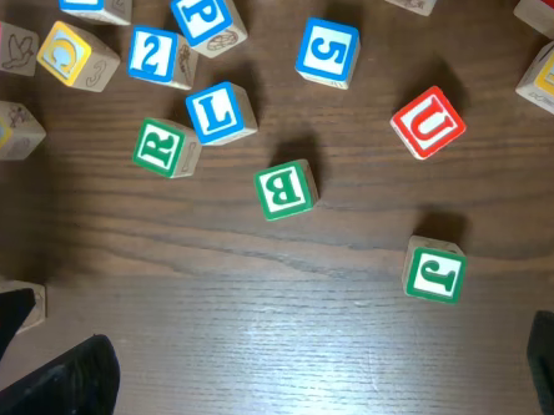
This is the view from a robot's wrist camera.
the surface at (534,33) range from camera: 22.4 cm
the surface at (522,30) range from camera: 22.5 cm
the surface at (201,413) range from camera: 31.2 cm
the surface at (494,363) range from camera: 25.6 cm
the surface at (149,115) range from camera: 28.7 cm
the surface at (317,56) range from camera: 22.6 cm
